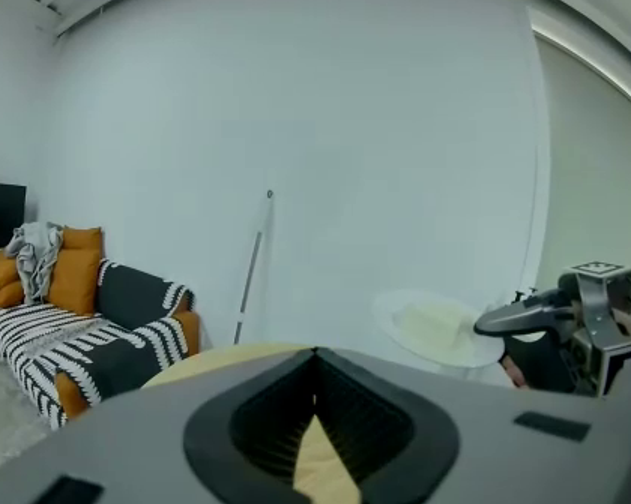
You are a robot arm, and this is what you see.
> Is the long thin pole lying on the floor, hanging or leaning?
Leaning against the wall
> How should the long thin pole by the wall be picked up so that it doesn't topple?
Grip it firmly around the shaft before lifting it away from the wall.
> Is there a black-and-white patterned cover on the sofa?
Yes, there is
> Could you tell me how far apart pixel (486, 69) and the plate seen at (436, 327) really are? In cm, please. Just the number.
120.9
